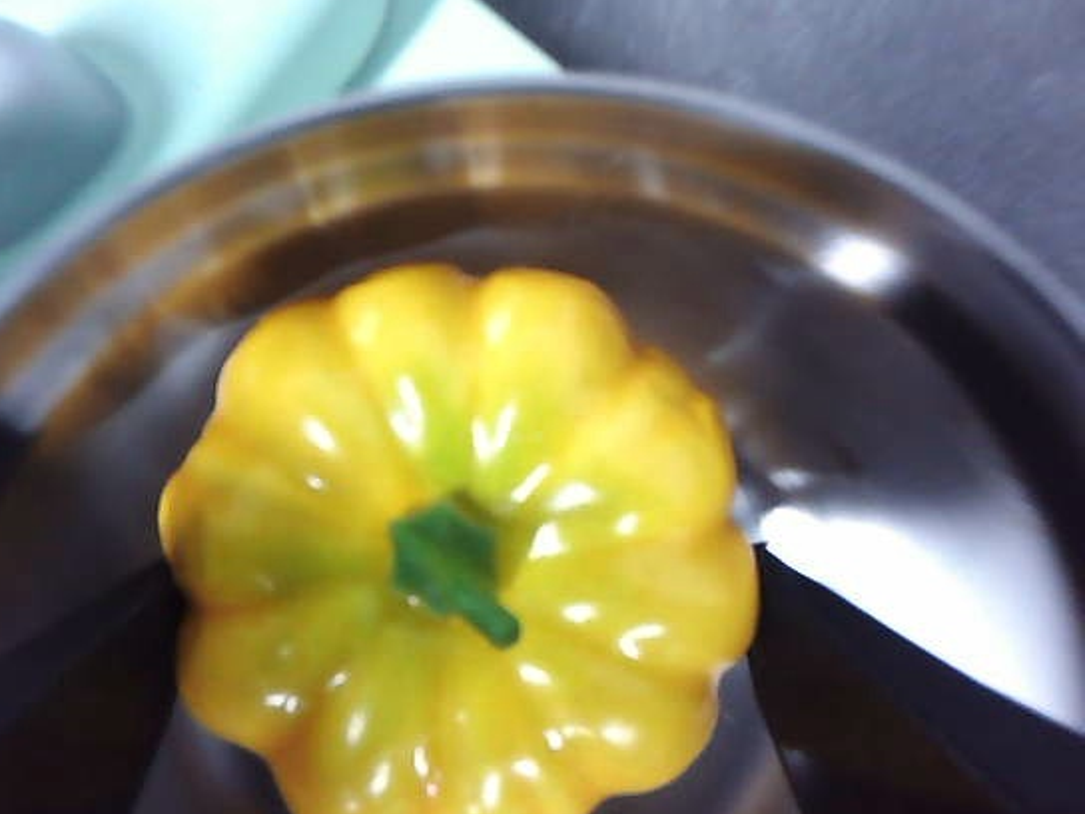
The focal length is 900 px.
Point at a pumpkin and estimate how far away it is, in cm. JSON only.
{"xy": [459, 555], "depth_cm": 10.1}
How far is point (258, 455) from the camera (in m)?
0.107
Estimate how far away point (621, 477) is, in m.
0.105
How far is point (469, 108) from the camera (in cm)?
11.5
